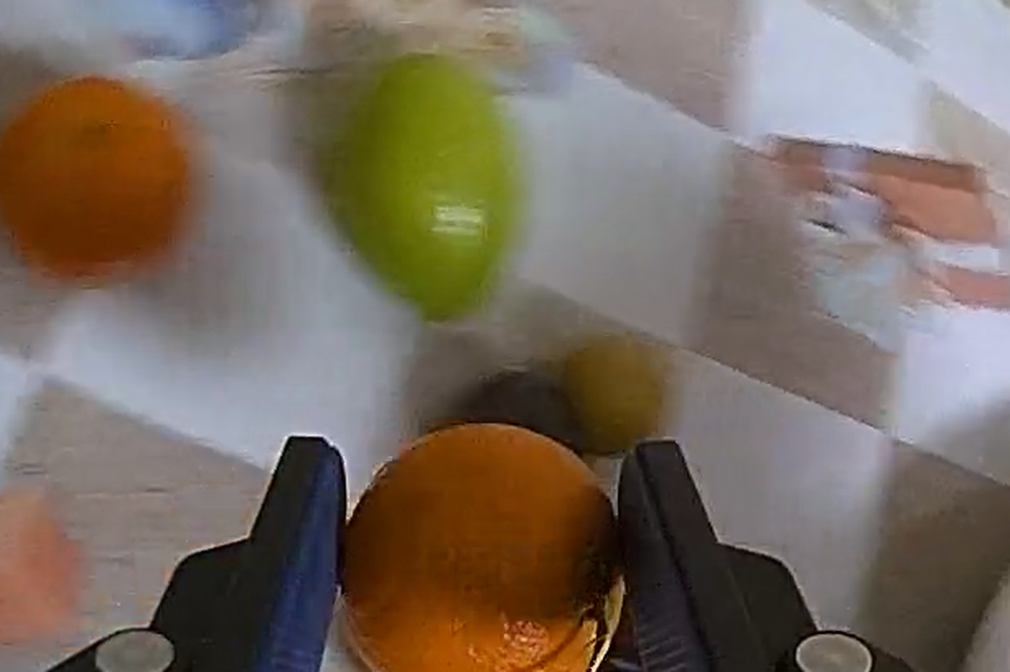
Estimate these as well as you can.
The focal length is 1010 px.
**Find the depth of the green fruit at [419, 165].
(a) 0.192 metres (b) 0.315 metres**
a

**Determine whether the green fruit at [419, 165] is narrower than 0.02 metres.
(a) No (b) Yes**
a

